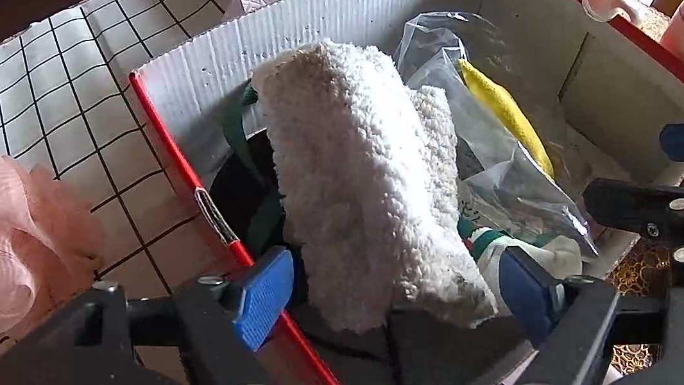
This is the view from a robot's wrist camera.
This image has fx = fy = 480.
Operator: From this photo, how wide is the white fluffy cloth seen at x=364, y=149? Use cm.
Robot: 7.7 centimeters
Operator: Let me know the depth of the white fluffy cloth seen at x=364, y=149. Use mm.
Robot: 176 millimeters
